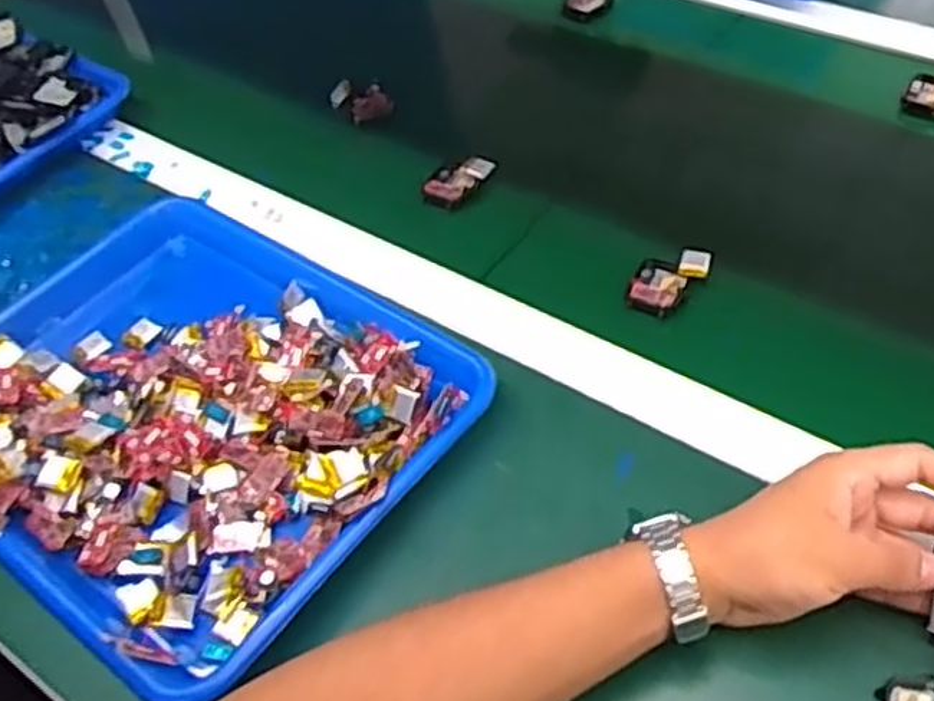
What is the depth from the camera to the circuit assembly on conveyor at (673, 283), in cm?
64.0
